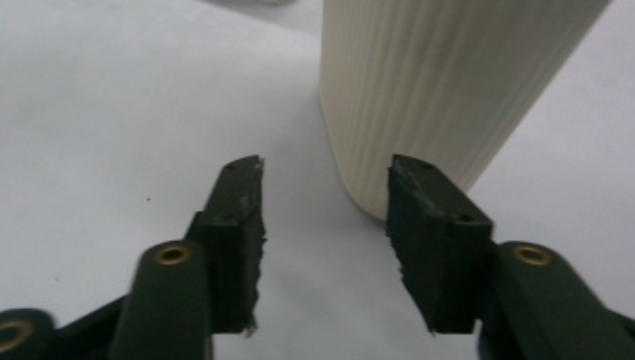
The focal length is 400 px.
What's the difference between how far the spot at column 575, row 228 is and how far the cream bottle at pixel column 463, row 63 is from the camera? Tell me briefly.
By about 7.1 centimetres.

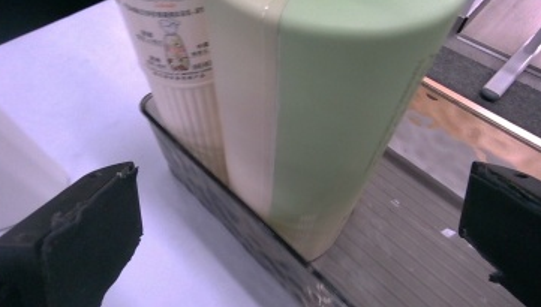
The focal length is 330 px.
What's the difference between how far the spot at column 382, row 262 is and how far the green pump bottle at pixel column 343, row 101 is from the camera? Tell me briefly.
By about 13.3 centimetres.

